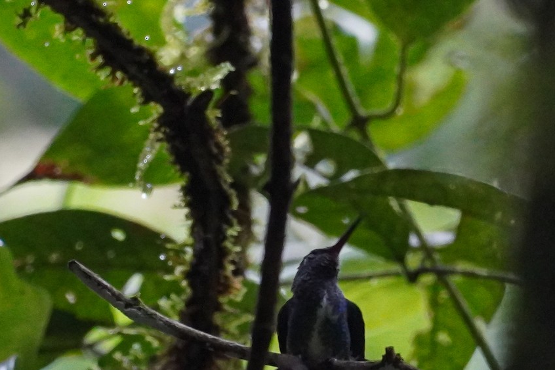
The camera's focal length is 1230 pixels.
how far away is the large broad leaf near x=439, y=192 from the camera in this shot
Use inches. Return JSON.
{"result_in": 20.8}
